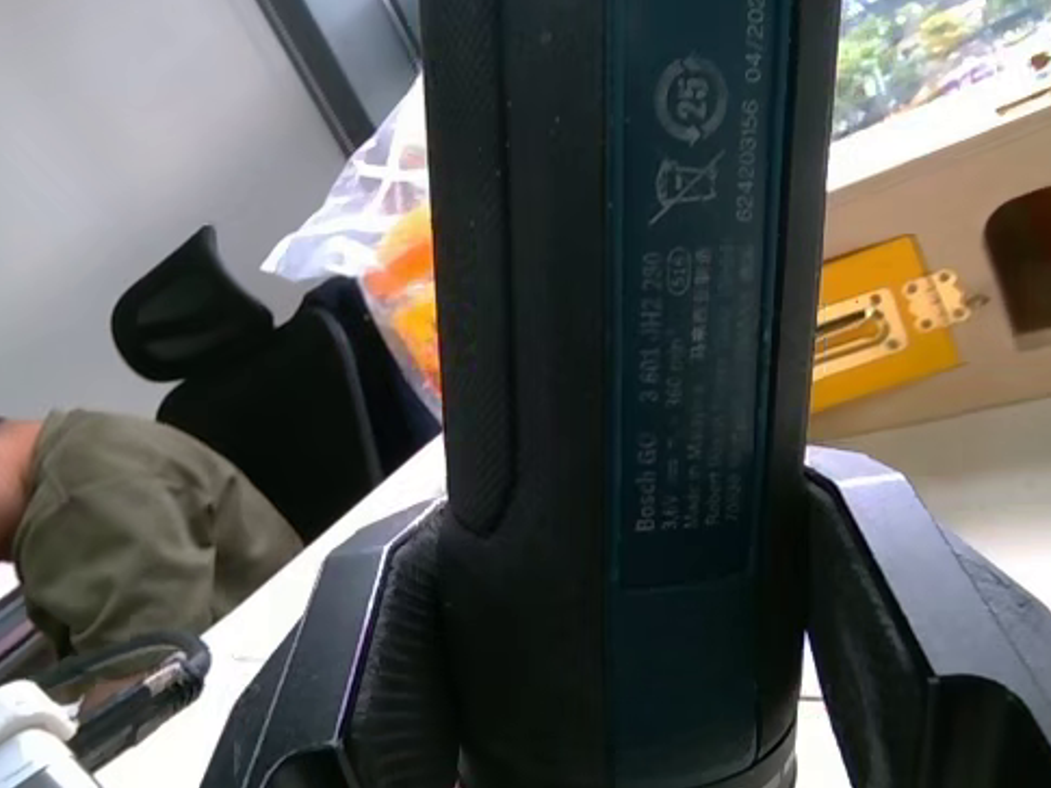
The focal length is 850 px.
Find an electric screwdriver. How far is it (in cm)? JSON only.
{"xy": [629, 107], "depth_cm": 6.1}
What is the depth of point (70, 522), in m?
0.89
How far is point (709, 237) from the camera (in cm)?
6.5
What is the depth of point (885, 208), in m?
0.37
